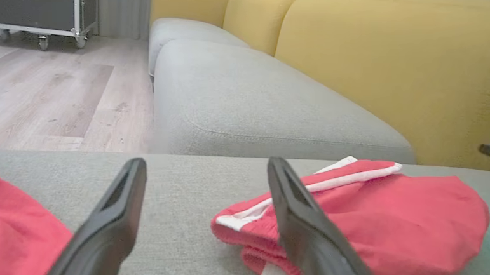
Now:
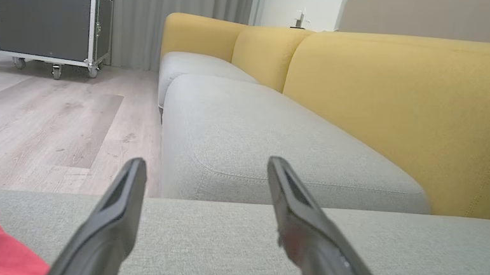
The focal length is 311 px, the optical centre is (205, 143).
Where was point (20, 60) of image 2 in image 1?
[5, 32]
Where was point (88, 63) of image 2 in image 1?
[75, 32]
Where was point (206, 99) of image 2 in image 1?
[196, 63]
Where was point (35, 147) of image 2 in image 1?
[27, 118]
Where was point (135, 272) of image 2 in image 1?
hidden
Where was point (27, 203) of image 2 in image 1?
[20, 158]
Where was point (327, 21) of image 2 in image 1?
out of view
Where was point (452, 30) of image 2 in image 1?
out of view
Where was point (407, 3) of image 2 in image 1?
out of view
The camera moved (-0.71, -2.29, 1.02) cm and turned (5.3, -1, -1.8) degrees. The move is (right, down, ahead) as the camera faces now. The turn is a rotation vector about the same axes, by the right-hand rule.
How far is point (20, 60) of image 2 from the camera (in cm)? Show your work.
Match in image 1: (5, 32)
Lens distortion: small
Without the rotation = (5, 32) rotated by (-5.3, 1, 1.8) degrees = (21, 59)
Disparity in x = 21 − 20 = 1 px, too small to triangulate
Depth ≈ 248.7 cm
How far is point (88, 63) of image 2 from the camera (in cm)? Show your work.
Match in image 1: (75, 32)
Lens distortion: small
Without the rotation = (75, 32) rotated by (-5.3, 1, 1.8) degrees = (88, 60)
Disparity in y = 60 − 63 = -3 px, too small to triangulate
Depth ≈ 236.8 cm
